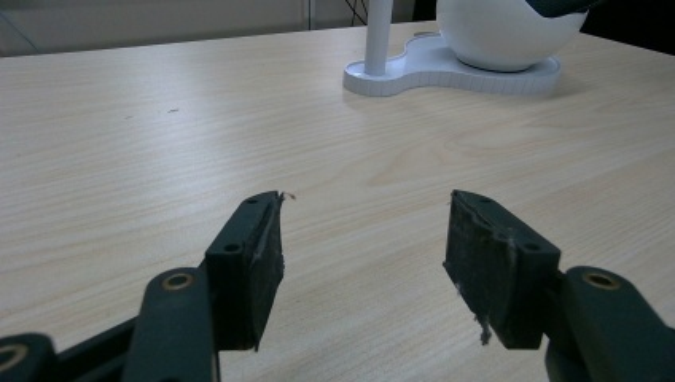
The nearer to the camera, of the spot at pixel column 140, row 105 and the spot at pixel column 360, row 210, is the spot at pixel column 360, row 210.
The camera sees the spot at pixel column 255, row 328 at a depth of 7.4 centimetres.
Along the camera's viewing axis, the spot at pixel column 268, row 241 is 8.3 centimetres out.
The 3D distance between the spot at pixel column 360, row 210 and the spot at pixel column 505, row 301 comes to 12.0 centimetres.
